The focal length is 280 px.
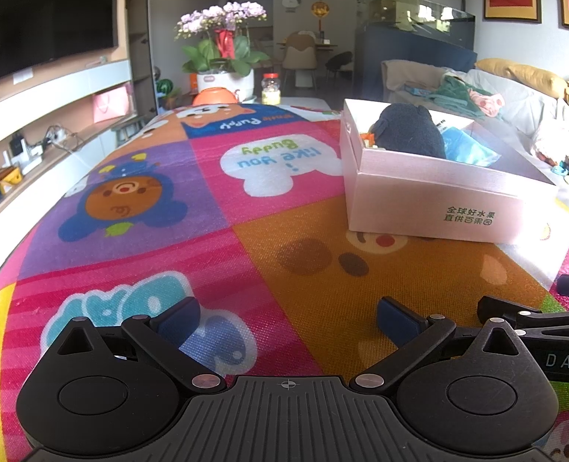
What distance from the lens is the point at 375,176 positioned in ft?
0.581

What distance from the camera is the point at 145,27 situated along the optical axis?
185.6 centimetres

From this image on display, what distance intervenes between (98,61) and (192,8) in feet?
7.368

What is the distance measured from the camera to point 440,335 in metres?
0.076

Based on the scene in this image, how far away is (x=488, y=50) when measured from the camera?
4.313 ft

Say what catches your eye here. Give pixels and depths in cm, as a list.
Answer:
- colourful mat (220, 226): 21.7 cm

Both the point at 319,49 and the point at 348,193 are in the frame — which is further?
the point at 319,49

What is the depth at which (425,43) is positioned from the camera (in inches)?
59.54

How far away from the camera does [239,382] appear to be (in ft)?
0.202

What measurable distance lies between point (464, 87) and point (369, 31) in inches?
33.52

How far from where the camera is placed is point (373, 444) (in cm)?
3.9

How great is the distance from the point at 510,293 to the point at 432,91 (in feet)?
5.089

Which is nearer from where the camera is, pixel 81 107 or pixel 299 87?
pixel 81 107

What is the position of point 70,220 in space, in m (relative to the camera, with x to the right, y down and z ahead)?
(-0.205, -0.011, 0.208)

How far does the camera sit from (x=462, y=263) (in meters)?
0.179

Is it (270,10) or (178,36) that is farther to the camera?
(270,10)

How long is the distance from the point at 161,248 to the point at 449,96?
1.510m

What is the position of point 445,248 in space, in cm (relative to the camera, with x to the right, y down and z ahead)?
(12.7, 1.4, 19.1)
